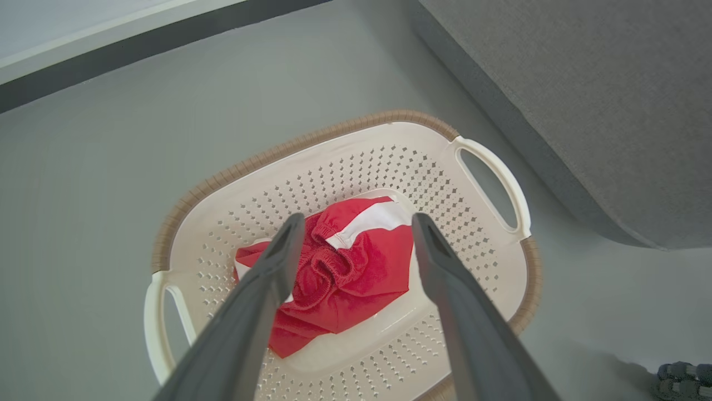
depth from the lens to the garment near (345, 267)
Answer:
290 millimetres
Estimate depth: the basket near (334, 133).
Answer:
260 millimetres
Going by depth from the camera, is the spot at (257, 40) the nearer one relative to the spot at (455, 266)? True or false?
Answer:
False
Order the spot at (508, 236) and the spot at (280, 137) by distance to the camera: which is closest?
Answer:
The spot at (508, 236)
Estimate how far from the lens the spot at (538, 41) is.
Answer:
268 millimetres
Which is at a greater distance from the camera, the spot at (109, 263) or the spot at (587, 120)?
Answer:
The spot at (109, 263)
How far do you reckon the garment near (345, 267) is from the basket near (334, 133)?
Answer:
140 millimetres
